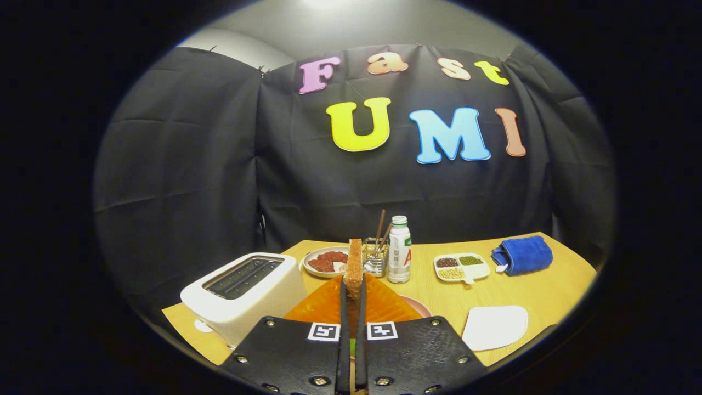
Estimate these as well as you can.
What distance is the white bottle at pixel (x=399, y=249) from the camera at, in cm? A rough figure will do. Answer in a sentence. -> The scene depth at the white bottle at pixel (x=399, y=249) is 42 cm.
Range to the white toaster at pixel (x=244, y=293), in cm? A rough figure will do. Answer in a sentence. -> The white toaster at pixel (x=244, y=293) sits 18 cm from the camera.
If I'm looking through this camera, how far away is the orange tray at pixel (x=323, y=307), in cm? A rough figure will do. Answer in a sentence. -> The range from the camera to the orange tray at pixel (x=323, y=307) is 9 cm.
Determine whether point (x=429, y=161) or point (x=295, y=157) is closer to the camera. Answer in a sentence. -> Out of point (x=429, y=161) and point (x=295, y=157), closest to the camera is point (x=429, y=161).
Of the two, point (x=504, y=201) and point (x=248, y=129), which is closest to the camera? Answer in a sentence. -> Measured from the camera, the closer of point (x=504, y=201) and point (x=248, y=129) is point (x=504, y=201).
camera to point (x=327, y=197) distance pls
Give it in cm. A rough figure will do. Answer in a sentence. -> Point (x=327, y=197) is at a depth of 87 cm.
